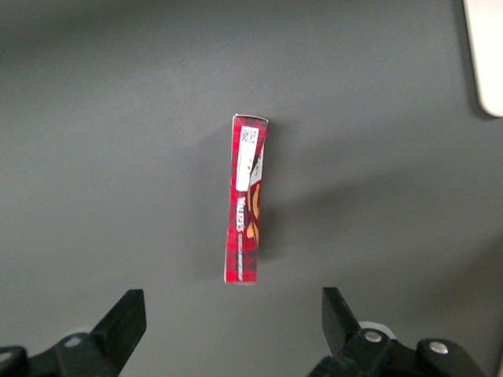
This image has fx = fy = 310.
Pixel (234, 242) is 0.114 m above the table.
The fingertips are 0.312 m off the table.
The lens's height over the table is 0.457 m.
